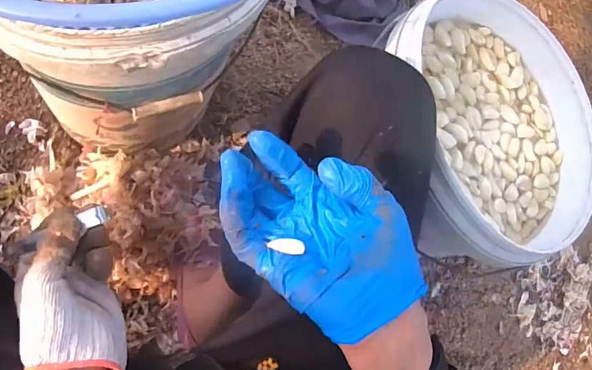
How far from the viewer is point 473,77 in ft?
1.643

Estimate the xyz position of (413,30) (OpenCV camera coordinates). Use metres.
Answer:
(0.123, -0.153, 0.413)

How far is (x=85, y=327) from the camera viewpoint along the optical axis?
28.4 cm

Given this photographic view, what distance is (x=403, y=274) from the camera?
0.833 feet

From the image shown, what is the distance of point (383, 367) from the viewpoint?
0.261 m

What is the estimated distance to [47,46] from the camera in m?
0.301

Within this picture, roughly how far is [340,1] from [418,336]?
68.6 centimetres

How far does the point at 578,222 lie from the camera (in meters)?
0.452

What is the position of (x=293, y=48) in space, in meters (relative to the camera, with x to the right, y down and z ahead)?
(0.003, -0.249, 0.781)

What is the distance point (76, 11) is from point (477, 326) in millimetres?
857

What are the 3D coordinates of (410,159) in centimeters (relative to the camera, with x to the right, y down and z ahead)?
(8.9, -2.0, 33.4)

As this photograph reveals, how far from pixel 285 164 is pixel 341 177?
44 mm

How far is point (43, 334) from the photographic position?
10.26 inches

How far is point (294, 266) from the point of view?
274 mm

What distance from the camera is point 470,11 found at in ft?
1.644

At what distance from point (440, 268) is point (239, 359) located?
51.8cm
